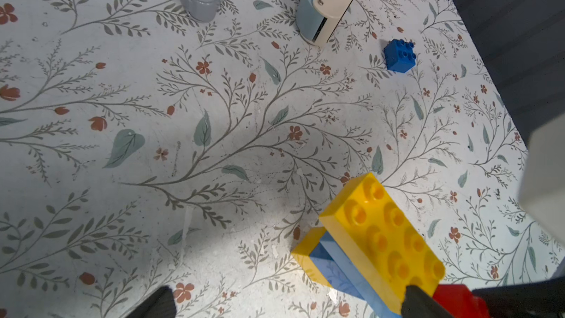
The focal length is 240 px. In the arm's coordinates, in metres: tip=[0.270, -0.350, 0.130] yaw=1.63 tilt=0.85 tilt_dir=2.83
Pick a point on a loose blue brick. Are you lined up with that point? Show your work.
Loose blue brick: pixel (399, 55)
Where the gripper would land if it went straight down: (233, 269)
Offset right in the image: about 0.193 m
Offset up in the image: about 0.238 m
Image right, in the arm's axes = (cos(yaw), sin(yaw)) = (cos(1.63), sin(1.63)) = (-0.059, 0.998)
Image up, in the arm's axes = (-sin(yaw), cos(yaw)) = (-0.998, -0.059)
Move = offset right * image right + offset up * image up = 0.193 * (-0.059, 0.998) + 0.238 * (-0.998, -0.059) = (-0.249, 0.179) m
Target = tip + move = (0.270, -0.350) + (-0.249, 0.179) = (0.021, -0.171) m
Length of the move = sqrt((-0.249)^2 + 0.179^2) = 0.307 m
Lined up (within 0.02 m)? 0.307 >= 0.02, so no
